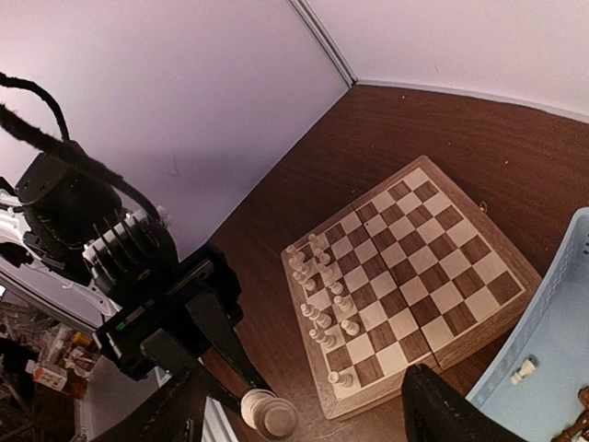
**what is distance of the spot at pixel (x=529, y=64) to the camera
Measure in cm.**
About 37 centimeters

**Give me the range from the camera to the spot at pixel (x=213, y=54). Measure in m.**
About 0.64 meters

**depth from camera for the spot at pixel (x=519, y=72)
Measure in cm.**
About 40 centimeters

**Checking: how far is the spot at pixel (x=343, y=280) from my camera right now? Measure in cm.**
About 42 centimeters

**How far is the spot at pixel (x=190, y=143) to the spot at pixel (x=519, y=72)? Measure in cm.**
About 70 centimeters

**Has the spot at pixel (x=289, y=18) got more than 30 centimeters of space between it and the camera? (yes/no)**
Yes

